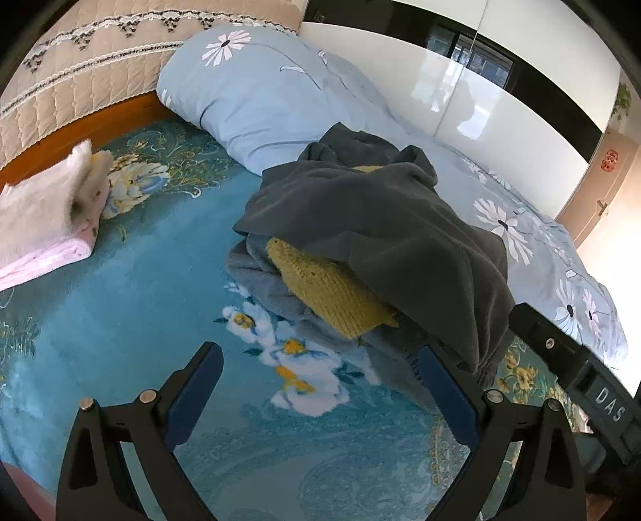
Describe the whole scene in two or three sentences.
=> A crumpled heap of dark grey and mustard-yellow clothing lies on a bed with a teal floral cover, next to light blue bedding printed with daisies. A small folded stack of pale cloth sits at the left, and black gripper jaws reach in from the bottom. Glossy white cabinets and a door are in the background.
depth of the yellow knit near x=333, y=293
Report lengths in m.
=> 0.230m
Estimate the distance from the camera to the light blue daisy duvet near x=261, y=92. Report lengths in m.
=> 0.459m
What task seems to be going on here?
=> Folding or sorting laundry
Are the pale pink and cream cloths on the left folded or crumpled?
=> Folded in a stack
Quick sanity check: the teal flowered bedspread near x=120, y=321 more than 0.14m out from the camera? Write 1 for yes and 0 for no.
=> 1
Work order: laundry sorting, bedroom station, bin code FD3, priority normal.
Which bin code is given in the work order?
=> The bin code is FD3.
